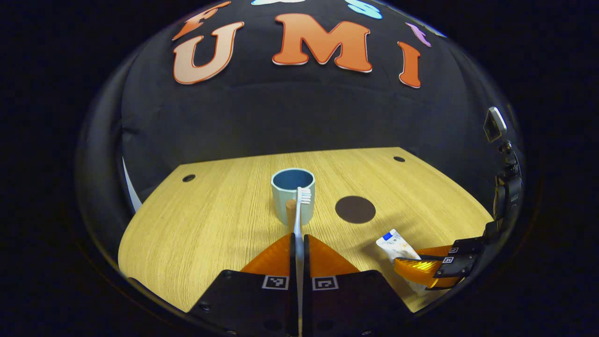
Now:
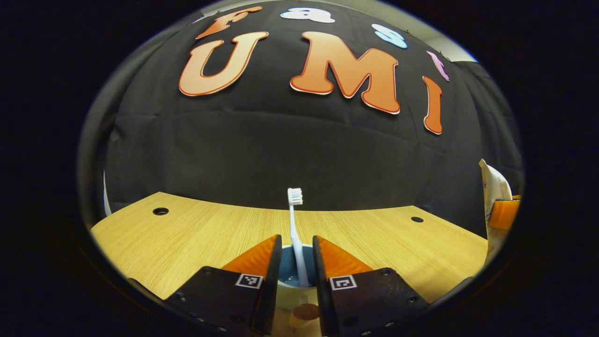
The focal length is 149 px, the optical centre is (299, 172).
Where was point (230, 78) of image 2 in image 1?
[221, 64]
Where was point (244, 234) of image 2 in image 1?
[258, 175]
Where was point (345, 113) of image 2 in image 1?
[322, 76]
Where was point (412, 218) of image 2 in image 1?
[394, 157]
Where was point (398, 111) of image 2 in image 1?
[370, 70]
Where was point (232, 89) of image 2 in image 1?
[226, 71]
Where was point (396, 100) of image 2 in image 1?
[367, 61]
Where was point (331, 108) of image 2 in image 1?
[309, 74]
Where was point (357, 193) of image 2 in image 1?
[341, 137]
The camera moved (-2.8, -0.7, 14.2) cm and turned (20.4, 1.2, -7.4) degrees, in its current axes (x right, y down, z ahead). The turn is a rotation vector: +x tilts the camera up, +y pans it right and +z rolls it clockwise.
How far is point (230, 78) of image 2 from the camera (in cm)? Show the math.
In image 1: (221, 64)
Lens distortion: too large to triangulate
Depth ≈ 33.2 cm
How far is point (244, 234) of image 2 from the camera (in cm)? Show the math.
In image 1: (258, 175)
Lens distortion: too large to triangulate
Depth ≈ 32.1 cm
